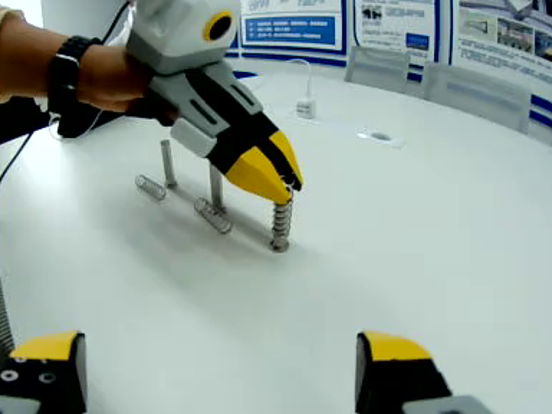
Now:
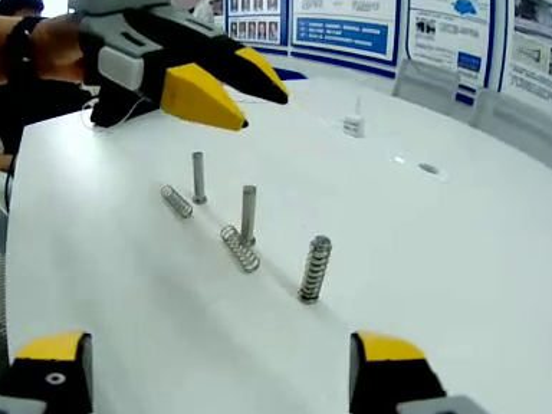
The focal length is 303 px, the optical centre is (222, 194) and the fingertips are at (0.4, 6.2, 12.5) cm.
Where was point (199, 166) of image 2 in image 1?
[167, 152]
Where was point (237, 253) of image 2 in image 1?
[211, 220]
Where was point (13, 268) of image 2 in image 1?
[4, 271]
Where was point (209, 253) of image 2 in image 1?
[185, 226]
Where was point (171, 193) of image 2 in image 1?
[145, 181]
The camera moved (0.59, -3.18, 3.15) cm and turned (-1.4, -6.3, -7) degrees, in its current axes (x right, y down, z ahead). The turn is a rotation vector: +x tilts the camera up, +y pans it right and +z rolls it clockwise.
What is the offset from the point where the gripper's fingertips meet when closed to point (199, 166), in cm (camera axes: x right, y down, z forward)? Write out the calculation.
In image 1: (167, 152)
Lens distortion: small
With the camera's turn undone = (167, 152) rotated by (1.4, 6.3, 7) degrees = (207, 141)
Parallax in y = 141 - 166 = -25 px
Pixels from centre = 141 - 194 = -53 px
Depth = (focal length × move down - pixels from centre × move ahead) / parallax = (303 × (-3.18) - (-53) × 3.15) / (-25) = (-963.54 - (-166.95)) / (-25) = -796.59 / (-25) = 31.9 cm
Right of the camera = (x - centre x) × depth / focal length = (199 - 222) × 31.9 / 303 = -2.4 cm
Down from the camera = (y - centre y) × depth / focal length = (166 - 194) × 31.9 / 303 = -2.9 cm
Offset = (right, down, depth) - fingertips = (-2.4, -2.9, 31.9) - (0.4, 6.2, 12.5) = (-2.8, -9.1, 19.4) cm
Would the fingertips close on that exact spot? no
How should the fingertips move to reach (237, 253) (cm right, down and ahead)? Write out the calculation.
In image 1: (211, 220)
Lens distortion: small
With the camera's turn undone = (211, 220) rotated by (1.4, 6.3, 7) degrees = (242, 213)
Parallax in y = 213 - 253 = -40 px
Pixels from centre = 213 - 194 = 19 px
Depth = (focal length × move down - pixels from centre × move ahead) / parallax = (303 × (-3.18) - 19 × 3.15) / (-40) = (-963.54 - 59.85) / (-40) = -1023.39 / (-40) = 25.6 cm
Right of the camera = (x - centre x) × depth / focal length = (237 - 222) × 25.6 / 303 = 1.3 cm
Down from the camera = (y - centre y) × depth / focal length = (253 - 194) × 25.6 / 303 = 5.0 cm
Offset = (right, down, depth) - fingertips = (1.3, 5.0, 25.6) - (0.4, 6.2, 12.5) = (0.9, -1.2, 13.1) cm
Would the fingertips close on that exact spot? no
